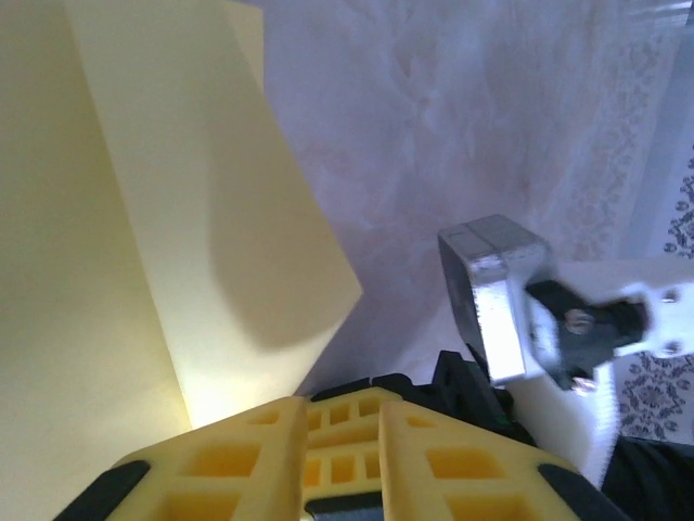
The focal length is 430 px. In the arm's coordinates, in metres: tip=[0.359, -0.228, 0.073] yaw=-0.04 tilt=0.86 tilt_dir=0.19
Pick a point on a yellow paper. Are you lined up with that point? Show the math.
Yellow paper: pixel (90, 393)
Spot straight below the gripper: (206, 342)
Error right in the picture: about -0.033 m
Error up in the picture: about -0.004 m
Picture right, in the arm's axes = (cos(yaw), sin(yaw)) = (cos(-0.04), sin(-0.04)) = (0.999, -0.040)
Picture up, in the arm's axes = (-sin(yaw), cos(yaw)) = (0.040, 0.999)
Move = error right * picture right + error up * picture up = -0.033 * (0.999, -0.040) + (-0.004) * (0.040, 0.999) = (-0.033, -0.003) m
Goal = tip + move = (0.359, -0.228) + (-0.033, -0.003) = (0.326, -0.231) m
Length of the move = sqrt((-0.033)^2 + (-0.003)^2) = 0.033 m
Lined up (within 0.02 m)? 0.033 >= 0.02, so no
